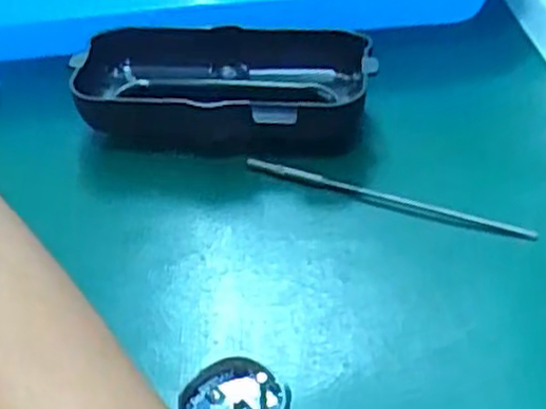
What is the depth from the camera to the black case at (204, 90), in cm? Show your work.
Opposite edges: (69, 90), (366, 90)
Real size across the line of sight ~ 11.5 cm
Apparent size = 366 - 69 = 297 px
Focal length ~ 760 px
Distance = focal length * real size / apparent size = 760 * 11.5 / 297 = 29.4 cm
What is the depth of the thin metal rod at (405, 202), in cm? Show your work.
Opposite edges: (247, 164), (536, 239)
Real size across the line of sight ~ 10.1 cm
Apparent size = sqrt((536 - 247)**2 + (239 - 164)**2) = 299 px
Distance = focal length * real size / apparent size = 760 * 10.1 / 299 = 25.7 cm
